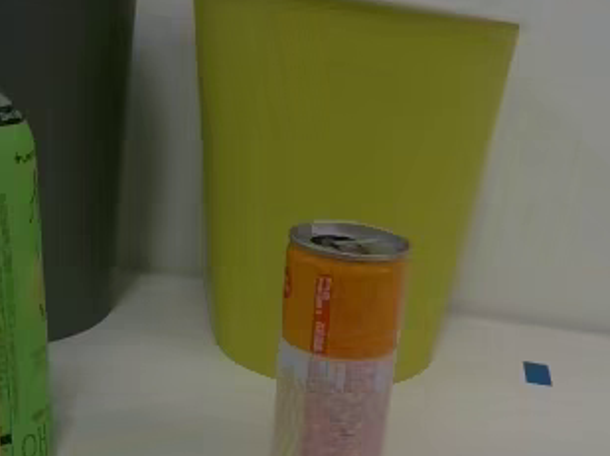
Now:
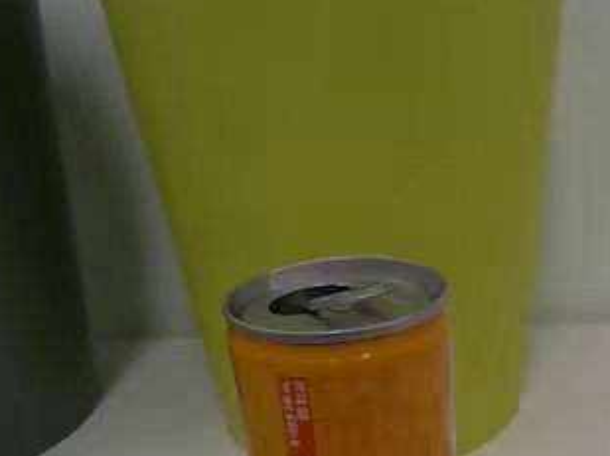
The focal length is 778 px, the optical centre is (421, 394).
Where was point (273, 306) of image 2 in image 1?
[313, 240]
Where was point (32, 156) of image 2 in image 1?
[113, 118]
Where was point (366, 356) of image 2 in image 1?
[366, 271]
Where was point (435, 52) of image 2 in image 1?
[417, 109]
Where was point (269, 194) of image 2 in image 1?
[292, 178]
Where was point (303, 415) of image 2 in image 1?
[326, 297]
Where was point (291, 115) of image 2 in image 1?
[318, 130]
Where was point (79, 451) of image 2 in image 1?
[102, 340]
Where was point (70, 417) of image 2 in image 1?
[94, 315]
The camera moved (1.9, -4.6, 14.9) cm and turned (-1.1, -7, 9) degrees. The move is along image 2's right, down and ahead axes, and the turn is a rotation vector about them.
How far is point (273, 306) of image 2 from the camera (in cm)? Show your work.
Same point in image 1: (313, 240)
Lens distortion: small
With the camera's turn undone = (313, 240) rotated by (1.1, 7, -9) degrees = (384, 238)
Parallax in x = 384 - 273 = 111 px
Pixels from centre = 384 - 421 = -37 px
Depth = (focal length * move right - pixels from centre * move ahead) / parallax = (778 * 1.9 - (-37) * 14.9) / 111 = (1478.2 - (-551.3)) / 111 = 2029.5 / 111 = 18.3 cm
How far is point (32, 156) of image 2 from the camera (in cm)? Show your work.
Same point in image 1: (113, 118)
Lens distortion: small
With the camera's turn undone = (113, 118) rotated by (1.1, 7, -9) degrees = (178, 156)
Parallax in x = 178 - 32 = 146 px
Pixels from centre = 178 - 421 = -243 px
Depth = (focal length * move right - pixels from centre * move ahead) / parallax = (778 * 1.9 - (-243) * 14.9) / 146 = (1478.2 - (-3620.7)) / 146 = 5098.9 / 146 = 34.9 cm
